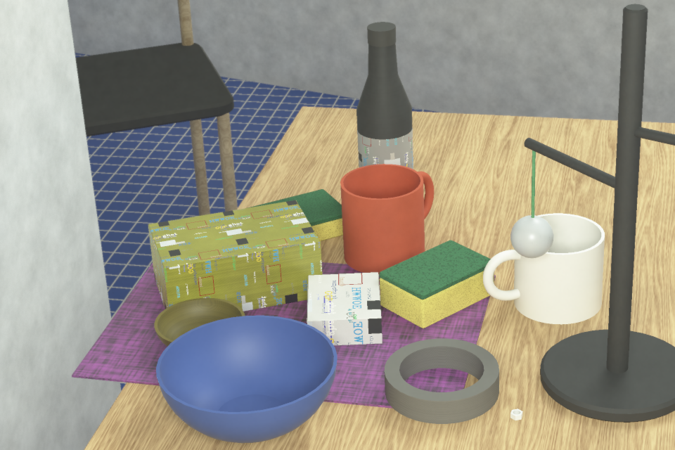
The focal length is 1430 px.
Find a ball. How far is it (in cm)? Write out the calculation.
Position in the image: (531, 236)
Opposite edges: (510, 236), (553, 236)
Span in pixels = 553 - 510 = 43 px
Physical span: about 3.8 cm
Distance from the camera = focal length * physical span / span in pixels = 1430 * 3.8 / 43 = 126.4 cm
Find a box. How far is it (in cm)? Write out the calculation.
Position in the image: (237, 256)
Opposite edges: (154, 274), (320, 247)
Span in pixels = sqrt((320 - 154)^2 + (274 - 247)^2) = 168 px
Physical span: about 17.7 cm
Distance from the camera = focal length * physical span / span in pixels = 1430 * 17.7 / 168 = 150.7 cm
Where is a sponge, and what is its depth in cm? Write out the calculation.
Position in the image: (434, 283)
Opposite edges: (385, 307), (490, 259)
Span in pixels = sqrt((490 - 385)^2 + (307 - 259)^2) = 115 px
Physical span: about 11.6 cm
Distance from the camera = focal length * physical span / span in pixels = 1430 * 11.6 / 115 = 144.2 cm
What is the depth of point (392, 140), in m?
1.529
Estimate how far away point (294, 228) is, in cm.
145.7
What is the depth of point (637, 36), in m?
1.144
